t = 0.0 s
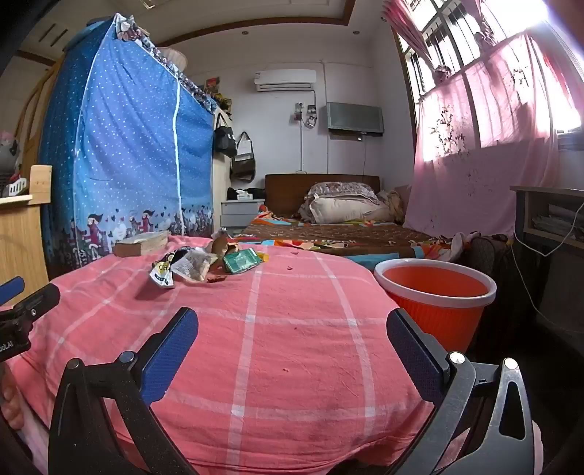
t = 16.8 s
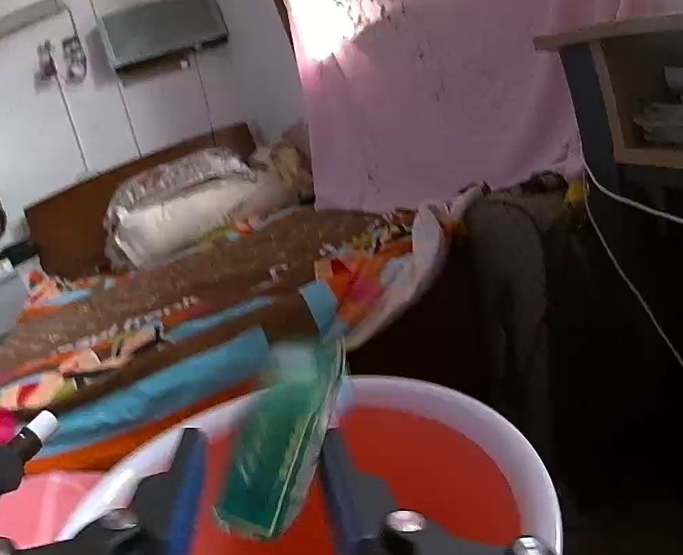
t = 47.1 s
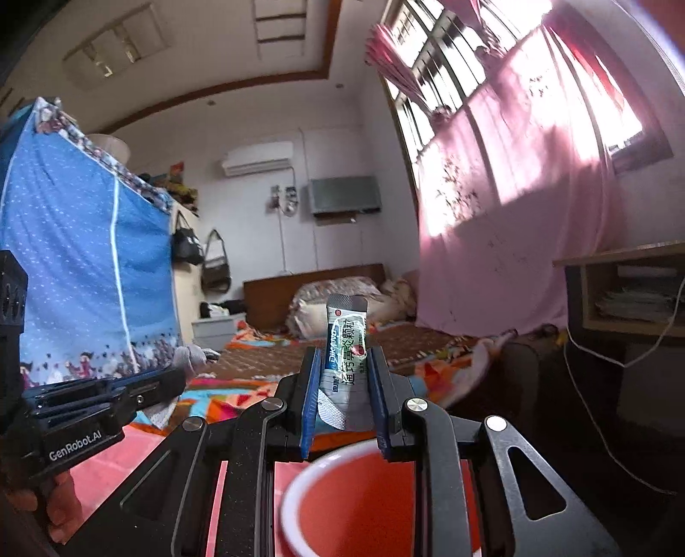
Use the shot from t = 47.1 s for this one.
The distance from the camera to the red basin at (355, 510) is 30.3 centimeters.
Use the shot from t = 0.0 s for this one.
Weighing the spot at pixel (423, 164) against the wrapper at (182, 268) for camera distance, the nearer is the wrapper at (182, 268).
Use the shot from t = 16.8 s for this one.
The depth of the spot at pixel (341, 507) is 8.3 centimeters.
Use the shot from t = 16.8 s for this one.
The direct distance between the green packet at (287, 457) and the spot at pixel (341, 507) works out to 2.5 centimeters.
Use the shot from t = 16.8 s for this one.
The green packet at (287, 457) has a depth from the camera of 10.2 centimeters.
